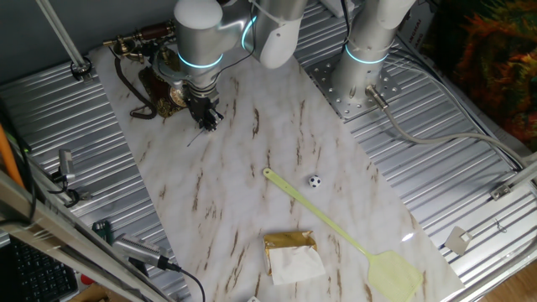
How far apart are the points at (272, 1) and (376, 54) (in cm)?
43.0
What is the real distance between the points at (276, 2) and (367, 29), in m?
0.35
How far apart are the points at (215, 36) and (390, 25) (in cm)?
45.6
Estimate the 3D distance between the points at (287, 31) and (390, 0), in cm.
27.8
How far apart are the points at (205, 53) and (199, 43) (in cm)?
3.2
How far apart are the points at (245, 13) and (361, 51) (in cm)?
39.6
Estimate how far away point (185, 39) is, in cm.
79.7
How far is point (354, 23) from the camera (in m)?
1.03
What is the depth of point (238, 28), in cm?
81.1
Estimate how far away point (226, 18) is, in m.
0.78
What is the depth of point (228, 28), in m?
0.80
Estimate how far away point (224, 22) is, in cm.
78.4
